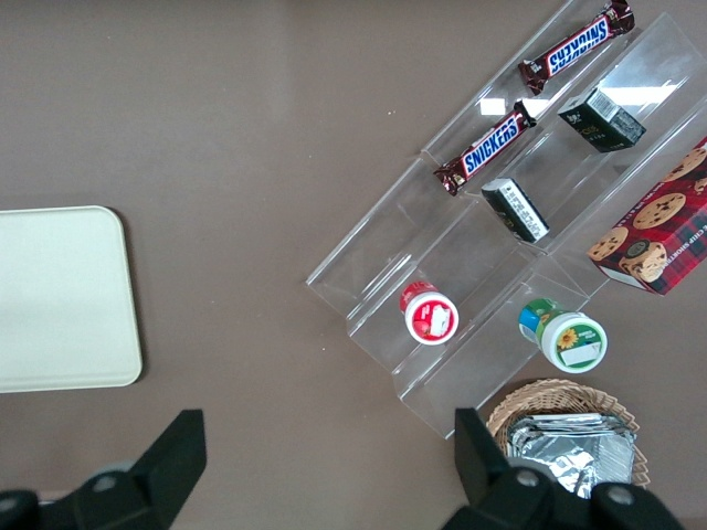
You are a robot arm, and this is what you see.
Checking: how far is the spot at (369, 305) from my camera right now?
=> 0.587 m
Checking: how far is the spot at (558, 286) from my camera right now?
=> 0.537 m
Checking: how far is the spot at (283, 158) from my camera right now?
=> 0.575 m
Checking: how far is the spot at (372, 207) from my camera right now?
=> 0.582 m
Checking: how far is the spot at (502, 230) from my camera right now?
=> 0.586 m
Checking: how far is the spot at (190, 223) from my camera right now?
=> 0.590 m
